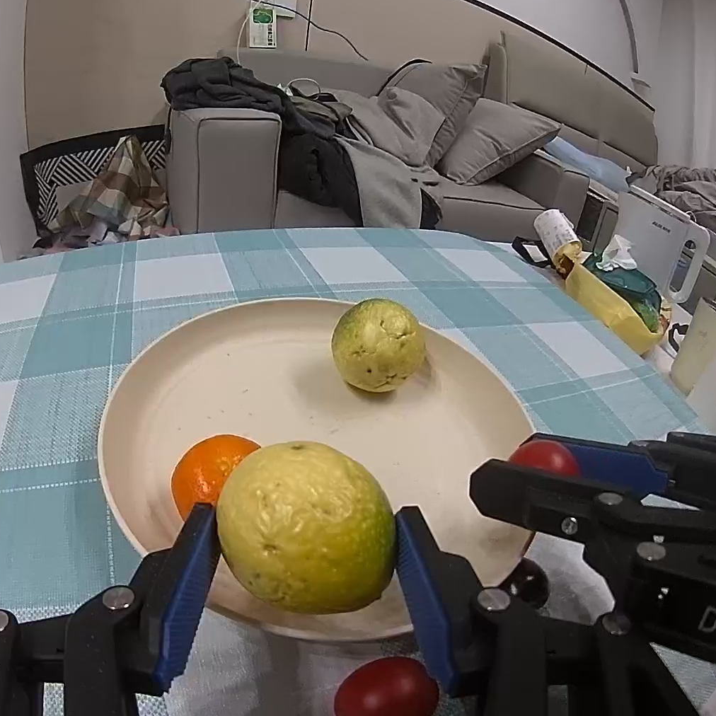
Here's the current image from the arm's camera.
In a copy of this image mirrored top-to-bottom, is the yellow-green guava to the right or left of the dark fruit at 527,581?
left
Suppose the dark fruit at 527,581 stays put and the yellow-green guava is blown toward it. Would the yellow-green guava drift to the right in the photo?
yes
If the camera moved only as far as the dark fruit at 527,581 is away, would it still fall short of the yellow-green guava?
yes
